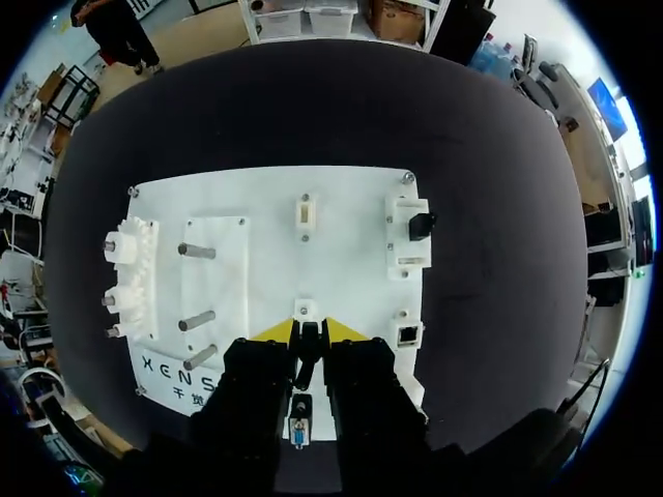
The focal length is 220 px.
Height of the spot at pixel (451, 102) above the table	0.0 centimeters
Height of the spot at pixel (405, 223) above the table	2.8 centimeters
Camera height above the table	17.3 centimeters
